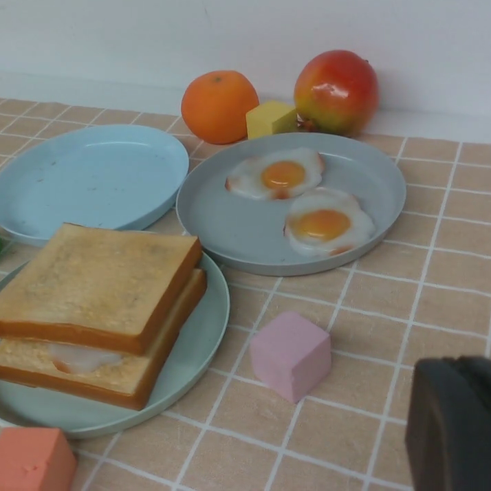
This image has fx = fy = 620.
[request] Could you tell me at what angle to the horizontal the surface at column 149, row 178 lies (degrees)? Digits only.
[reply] 1
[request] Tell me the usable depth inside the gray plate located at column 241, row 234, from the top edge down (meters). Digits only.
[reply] 0.017
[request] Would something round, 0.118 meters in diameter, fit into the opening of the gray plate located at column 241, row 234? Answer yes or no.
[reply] Yes.
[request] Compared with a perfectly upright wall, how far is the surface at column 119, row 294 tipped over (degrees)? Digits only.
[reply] 85
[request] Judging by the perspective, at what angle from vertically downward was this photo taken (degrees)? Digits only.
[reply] 50
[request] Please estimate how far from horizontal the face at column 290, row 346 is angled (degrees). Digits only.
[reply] 2
